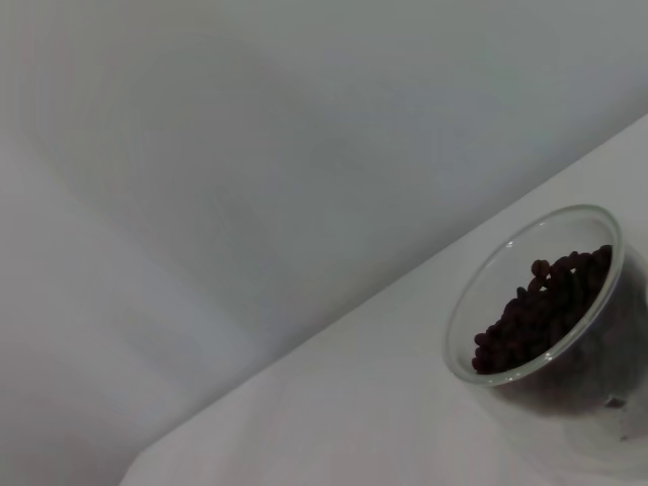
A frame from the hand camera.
Quick one: depth of pixel 212,432? (Unit: metres) Number only.
0.683
What is the true 3D distance from pixel 257,275 to pixel 122,182? (Unit: metres) Number only.
0.148
What's the z-distance of pixel 122,182 from the camera? (Unit: metres) Number only.
0.548
Measure how far pixel 275,316 and pixel 212,432 are from each other. (Unit: metres) Number only.
0.174
i need the depth for pixel 120,267
(Unit: metres) Number only.
0.593
